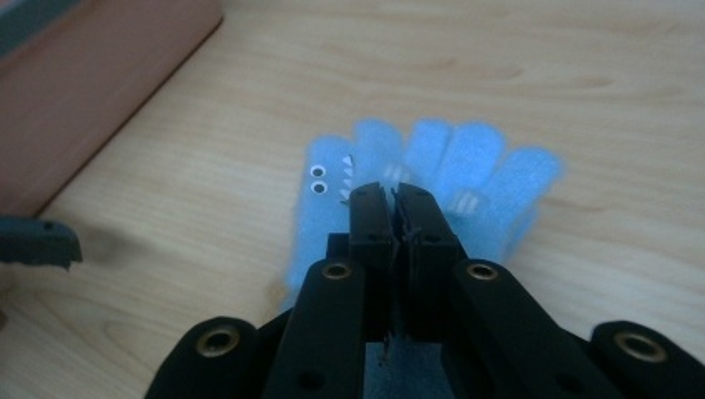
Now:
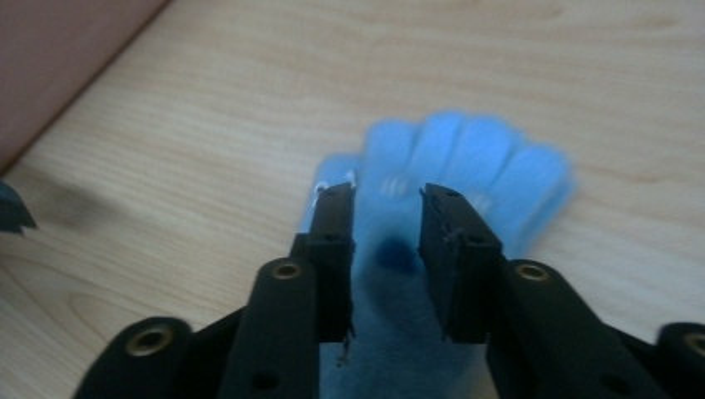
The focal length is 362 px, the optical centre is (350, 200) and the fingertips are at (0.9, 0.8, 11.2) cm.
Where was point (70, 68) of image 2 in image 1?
[100, 121]
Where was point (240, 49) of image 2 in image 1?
[250, 103]
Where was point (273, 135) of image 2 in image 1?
[283, 178]
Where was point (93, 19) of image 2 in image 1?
[123, 78]
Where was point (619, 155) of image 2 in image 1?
[572, 189]
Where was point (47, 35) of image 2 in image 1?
[84, 94]
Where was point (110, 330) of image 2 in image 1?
[146, 352]
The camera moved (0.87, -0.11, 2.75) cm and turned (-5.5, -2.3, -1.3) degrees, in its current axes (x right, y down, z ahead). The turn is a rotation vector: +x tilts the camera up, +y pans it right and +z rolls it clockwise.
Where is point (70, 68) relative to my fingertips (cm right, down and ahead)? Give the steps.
Same point in image 1: (100, 121)
Lens distortion: small
With the camera's turn undone = (100, 121) rotated by (5.5, 2.3, 1.3) degrees = (117, 81)
Disparity in x = 117 - 70 = 47 px
Pixels from centre = 117 - 350 = -233 px
Depth = (focal length · move right - pixels from centre · move ahead) / disparity = (362 · 0.87 - (-233) · 2.75) / 47 = (314.94 - (-640.75)) / 47 = 955.69 / 47 = 20.3 cm
Right of the camera ≈ -15.9 cm
Down from the camera ≈ -7.5 cm
Offset = (right, down, depth) - fingertips = (-15.9, -7.5, 20.3) - (0.9, 0.8, 11.2) = (-16.8, -8.3, 9.1) cm
Would closing now pinch that exact spot? no
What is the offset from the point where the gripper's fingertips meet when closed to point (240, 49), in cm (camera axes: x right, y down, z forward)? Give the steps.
Same point in image 1: (250, 103)
Lens distortion: small
With the camera's turn undone = (250, 103) rotated by (5.5, 2.3, 1.3) degrees = (265, 64)
Disparity in x = 265 - 240 = 25 px
Pixels from centre = 265 - 350 = -85 px
Depth = (focal length · move right - pixels from centre · move ahead) / disparity = (362 · 0.87 - (-85) · 2.75) / 25 = (314.94 - (-233.75)) / 25 = 548.69 / 25 = 21.9 cm
Right of the camera ≈ -6.8 cm
Down from the camera ≈ -9.3 cm
Offset = (right, down, depth) - fingertips = (-6.8, -9.3, 21.9) - (0.9, 0.8, 11.2) = (-7.7, -10.1, 10.7) cm
Would closing now pinch that exact spot? no
